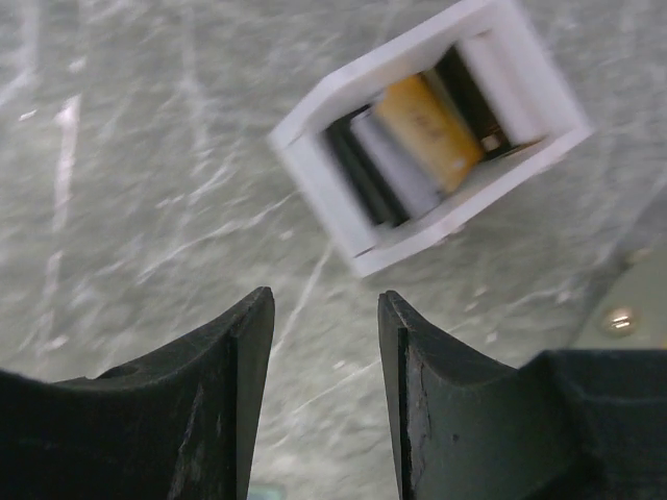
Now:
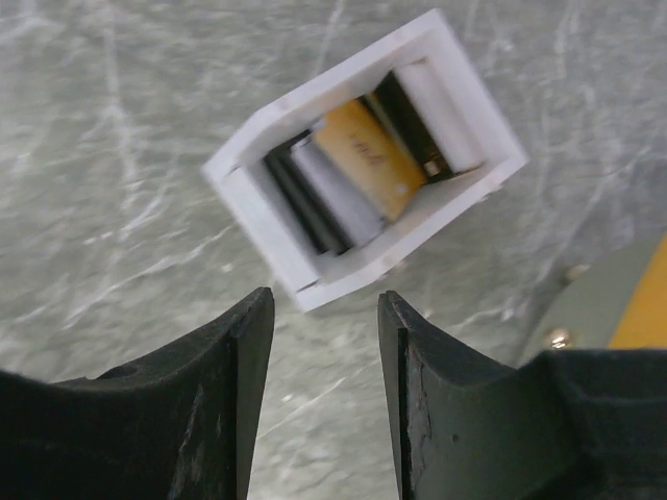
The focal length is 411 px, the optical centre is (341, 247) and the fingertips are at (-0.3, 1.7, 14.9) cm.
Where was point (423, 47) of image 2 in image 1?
[488, 18]
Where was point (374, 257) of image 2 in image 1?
[432, 223]
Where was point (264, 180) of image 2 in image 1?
[325, 150]
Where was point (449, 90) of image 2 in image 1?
[513, 62]
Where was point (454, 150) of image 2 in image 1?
[514, 123]
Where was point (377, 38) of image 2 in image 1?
[440, 10]
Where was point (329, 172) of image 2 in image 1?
[388, 145]
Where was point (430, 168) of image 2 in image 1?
[489, 143]
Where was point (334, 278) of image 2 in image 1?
[390, 245]
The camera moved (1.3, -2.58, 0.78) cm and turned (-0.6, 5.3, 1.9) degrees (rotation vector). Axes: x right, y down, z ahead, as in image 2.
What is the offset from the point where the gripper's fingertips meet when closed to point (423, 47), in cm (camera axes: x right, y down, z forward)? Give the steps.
Match in image 1: (488, 18)
Lens distortion: small
Corrected for the turn = (488, 18) rotated by (0.6, -5.3, -1.9) degrees = (440, 15)
Disparity in y = 15 - 47 = -32 px
Pixels from centre = 15 - 247 = -232 px
Depth = (focal length * move down - pixels from centre * move ahead) / disparity = (411 * (-2.58) - (-232) * 0.78) / (-32) = (-1060.38 - (-180.96)) / (-32) = -879.42 / (-32) = 27.5 cm
Right of the camera ≈ 5.6 cm
Down from the camera ≈ -13.5 cm
Offset = (right, down, depth) - fingertips = (5.6, -13.5, 27.5) - (-0.3, 1.7, 14.9) = (5.9, -15.2, 12.6) cm
Between the fingers? no
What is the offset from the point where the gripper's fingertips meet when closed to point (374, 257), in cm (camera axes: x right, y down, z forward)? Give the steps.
Match in image 1: (432, 223)
Lens distortion: small
Corrected for the turn = (432, 223) rotated by (0.6, -5.3, -1.9) degrees = (392, 217)
Disparity in y = 217 - 257 = -40 px
Pixels from centre = 217 - 247 = -30 px
Depth = (focal length * move down - pixels from centre * move ahead) / disparity = (411 * (-2.58) - (-30) * 0.78) / (-40) = (-1060.38 - (-23.4)) / (-40) = -1036.98 / (-40) = 25.9 cm
Right of the camera = (x - centre x) * depth / focal length = (374 - 341) * 25.9 / 411 = 2.1 cm
Down from the camera = (y - centre y) * depth / focal length = (257 - 247) * 25.9 / 411 = 0.6 cm
Offset = (right, down, depth) - fingertips = (2.1, 0.6, 25.9) - (-0.3, 1.7, 14.9) = (2.4, -1.1, 11.0) cm
Between the fingers? no
